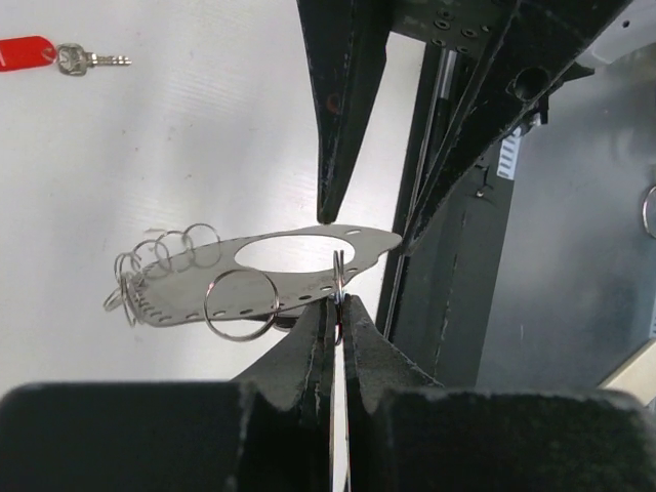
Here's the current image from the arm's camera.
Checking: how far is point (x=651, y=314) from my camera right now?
about 0.659 metres
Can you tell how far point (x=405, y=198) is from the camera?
about 0.495 metres
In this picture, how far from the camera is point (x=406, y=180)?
about 0.493 metres
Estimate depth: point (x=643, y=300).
about 0.649 metres
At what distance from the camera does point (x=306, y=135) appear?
about 0.442 metres
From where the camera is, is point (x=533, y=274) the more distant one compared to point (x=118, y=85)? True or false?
true
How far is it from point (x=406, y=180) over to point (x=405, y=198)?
about 0.019 metres
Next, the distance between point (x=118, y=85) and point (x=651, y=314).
about 0.768 metres
